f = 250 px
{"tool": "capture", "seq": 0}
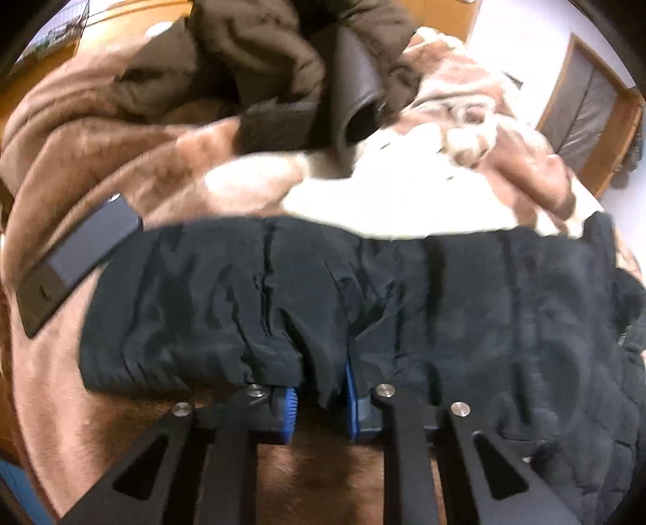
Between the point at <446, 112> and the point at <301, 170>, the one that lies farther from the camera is the point at <446, 112>.
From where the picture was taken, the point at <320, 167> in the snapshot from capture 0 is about 23.2 cm away.
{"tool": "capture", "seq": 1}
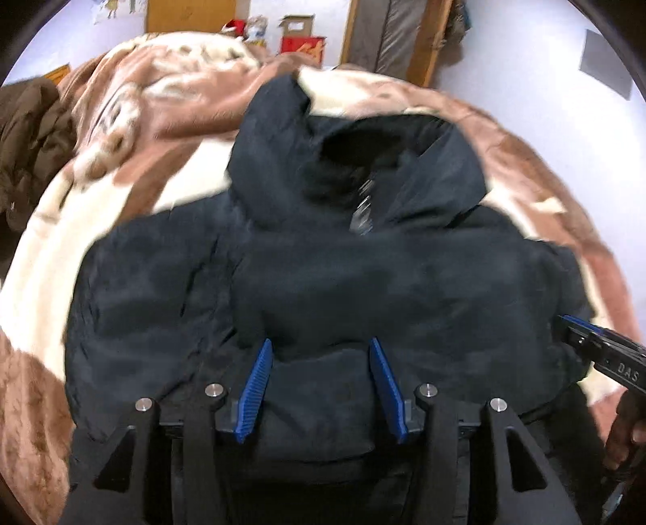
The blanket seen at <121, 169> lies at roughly 27.4 cm from the camera.
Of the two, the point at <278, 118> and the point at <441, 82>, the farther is the point at <441, 82>.
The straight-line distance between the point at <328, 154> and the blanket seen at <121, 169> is 34.1 cm.
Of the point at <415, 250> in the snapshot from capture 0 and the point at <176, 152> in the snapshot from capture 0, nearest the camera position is the point at <415, 250> in the snapshot from capture 0.
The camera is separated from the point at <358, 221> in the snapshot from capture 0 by 20.3 cm.
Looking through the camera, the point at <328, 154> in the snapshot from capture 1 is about 19.4 cm away.
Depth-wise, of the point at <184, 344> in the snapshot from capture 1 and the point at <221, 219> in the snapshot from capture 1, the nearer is the point at <184, 344> in the snapshot from capture 1.
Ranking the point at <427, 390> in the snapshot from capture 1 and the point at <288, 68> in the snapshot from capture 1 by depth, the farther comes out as the point at <288, 68> in the snapshot from capture 1.
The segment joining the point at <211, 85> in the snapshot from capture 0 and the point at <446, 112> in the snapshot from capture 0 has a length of 40.5 cm.
